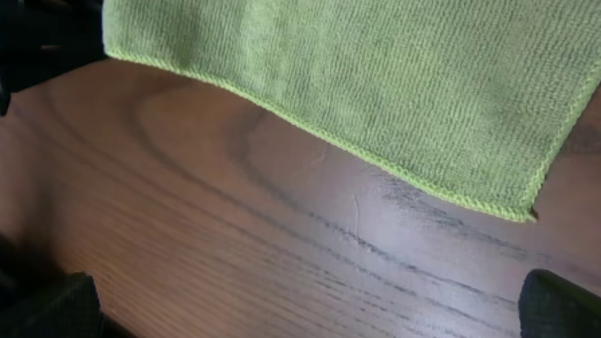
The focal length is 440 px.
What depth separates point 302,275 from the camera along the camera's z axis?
0.22 metres

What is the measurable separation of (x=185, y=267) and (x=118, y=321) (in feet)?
0.33

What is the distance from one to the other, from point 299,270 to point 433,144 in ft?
0.31

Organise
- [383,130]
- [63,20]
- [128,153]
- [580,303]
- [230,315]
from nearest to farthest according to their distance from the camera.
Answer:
[580,303]
[383,130]
[63,20]
[230,315]
[128,153]

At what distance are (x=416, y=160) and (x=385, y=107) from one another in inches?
0.97

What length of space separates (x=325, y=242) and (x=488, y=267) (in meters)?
0.07

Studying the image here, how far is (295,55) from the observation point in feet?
0.65

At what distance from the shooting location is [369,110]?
0.595 ft

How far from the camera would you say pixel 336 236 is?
0.669 feet

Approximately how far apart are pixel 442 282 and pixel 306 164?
7.8 centimetres

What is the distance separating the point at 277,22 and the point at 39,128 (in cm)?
25.4

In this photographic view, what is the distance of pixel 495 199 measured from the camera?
158mm

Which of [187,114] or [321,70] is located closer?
[321,70]

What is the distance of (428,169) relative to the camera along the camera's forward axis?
0.562ft

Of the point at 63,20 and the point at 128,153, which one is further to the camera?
the point at 128,153

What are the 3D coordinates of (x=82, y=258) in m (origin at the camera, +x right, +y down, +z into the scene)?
(-0.170, 0.070, 0.344)

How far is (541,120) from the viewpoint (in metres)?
0.15

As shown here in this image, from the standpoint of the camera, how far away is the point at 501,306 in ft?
0.55

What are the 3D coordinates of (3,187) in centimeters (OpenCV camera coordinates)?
(-28.0, 1.7, 41.0)

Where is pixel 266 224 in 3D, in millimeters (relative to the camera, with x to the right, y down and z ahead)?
(-18, 29, 228)

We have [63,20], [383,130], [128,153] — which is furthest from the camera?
[128,153]

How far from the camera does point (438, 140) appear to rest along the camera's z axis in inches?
6.60

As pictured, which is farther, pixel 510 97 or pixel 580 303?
pixel 510 97
